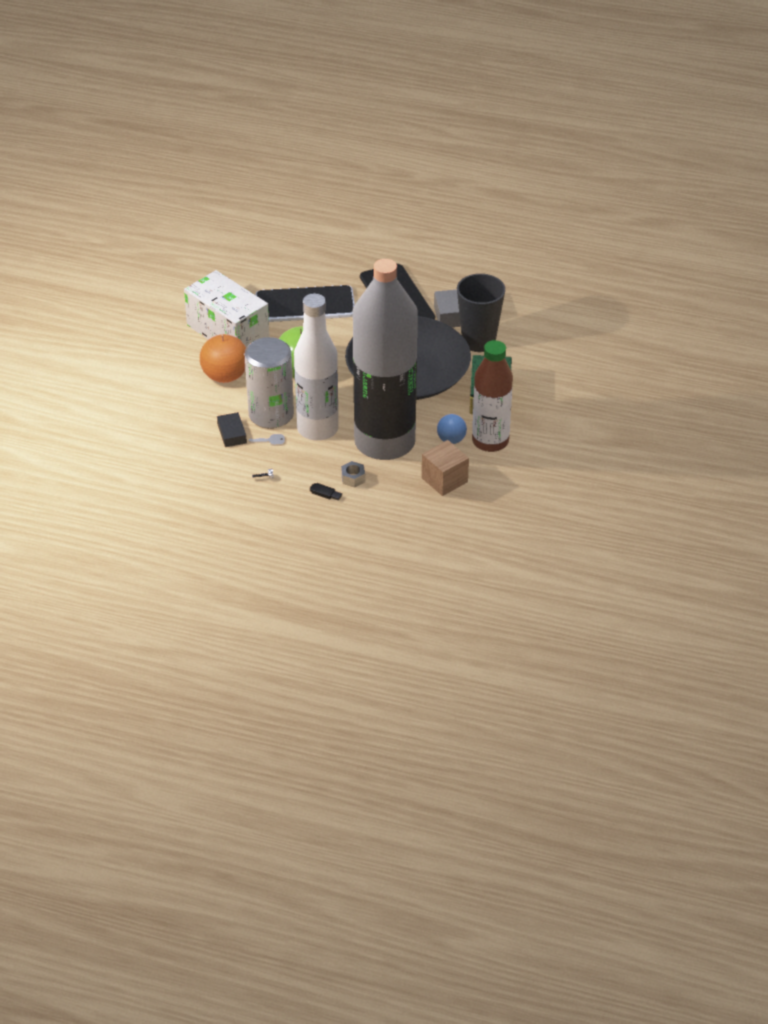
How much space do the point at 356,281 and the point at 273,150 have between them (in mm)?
384

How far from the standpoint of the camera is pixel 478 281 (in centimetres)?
299.3

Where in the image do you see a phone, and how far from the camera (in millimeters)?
(291,302), 3087 millimeters

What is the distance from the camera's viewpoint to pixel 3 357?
118.34 inches

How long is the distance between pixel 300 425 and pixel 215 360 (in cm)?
16.5

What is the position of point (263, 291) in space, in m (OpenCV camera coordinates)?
(-0.186, -0.341, 3.106)

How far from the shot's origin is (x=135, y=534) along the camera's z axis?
8.992ft

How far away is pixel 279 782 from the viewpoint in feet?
8.003

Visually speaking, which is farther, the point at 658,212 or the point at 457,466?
the point at 658,212

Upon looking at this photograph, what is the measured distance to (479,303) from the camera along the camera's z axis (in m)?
2.937

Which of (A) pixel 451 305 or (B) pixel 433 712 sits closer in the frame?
(B) pixel 433 712

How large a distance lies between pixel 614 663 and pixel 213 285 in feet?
2.901

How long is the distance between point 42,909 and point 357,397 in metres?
0.861

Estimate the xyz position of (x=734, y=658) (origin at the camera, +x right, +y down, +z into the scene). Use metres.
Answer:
(0.450, 0.188, 2.582)

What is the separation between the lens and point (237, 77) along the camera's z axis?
3.550 metres

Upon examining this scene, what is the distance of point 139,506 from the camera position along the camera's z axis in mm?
2780

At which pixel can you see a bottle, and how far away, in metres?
[385,367], 2.726 metres

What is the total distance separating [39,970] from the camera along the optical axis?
7.385 feet

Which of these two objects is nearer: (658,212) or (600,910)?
(600,910)
